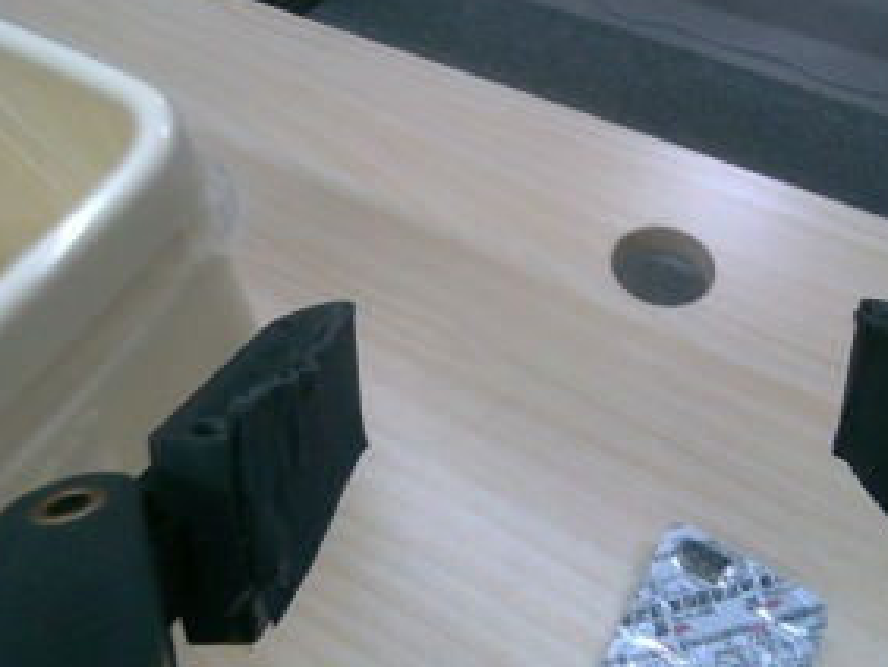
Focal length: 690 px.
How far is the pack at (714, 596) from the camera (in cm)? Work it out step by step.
Real size: about 5.9 cm
Opposite edges: (634, 596), (817, 596)
Apparent size = 817 - 634 = 183 px
Distance from the camera = focal length * real size / apparent size = 690 * 5.9 / 183 = 22.2 cm
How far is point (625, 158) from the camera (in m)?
0.37
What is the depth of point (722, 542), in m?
0.25
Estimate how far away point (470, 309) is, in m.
0.31
